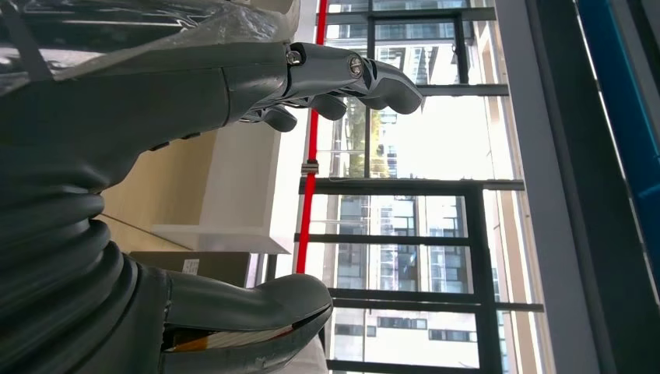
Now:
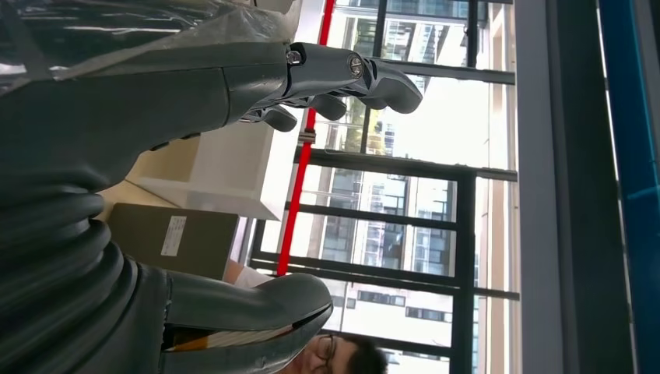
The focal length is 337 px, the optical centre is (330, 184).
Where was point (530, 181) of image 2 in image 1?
[538, 188]
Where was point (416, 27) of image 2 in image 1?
[406, 51]
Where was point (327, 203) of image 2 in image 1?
[337, 231]
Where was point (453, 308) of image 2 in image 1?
[476, 326]
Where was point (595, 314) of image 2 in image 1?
[626, 319]
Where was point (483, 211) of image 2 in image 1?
[495, 223]
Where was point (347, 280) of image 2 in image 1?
[365, 308]
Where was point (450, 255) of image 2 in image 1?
[467, 272]
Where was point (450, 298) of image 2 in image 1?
[472, 315]
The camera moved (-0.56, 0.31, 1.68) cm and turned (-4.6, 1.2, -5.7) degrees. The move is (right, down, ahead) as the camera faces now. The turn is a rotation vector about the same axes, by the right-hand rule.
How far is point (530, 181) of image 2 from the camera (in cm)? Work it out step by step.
Same point in image 1: (538, 188)
Lens distortion: small
Corrected for the turn = (538, 188) rotated by (4.6, -1.2, 5.7) degrees = (528, 181)
Shift in x = 528 - 530 = -2 px, too small to triangulate
Estimated depth ≈ 250.0 cm
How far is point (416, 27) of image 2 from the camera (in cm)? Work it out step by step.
Same point in image 1: (406, 51)
Lens distortion: small
Corrected for the turn = (406, 51) rotated by (4.6, -1.2, 5.7) degrees = (416, 28)
Shift in y = 28 - 27 = 1 px, too small to triangulate
Estimated depth ≈ 328.6 cm
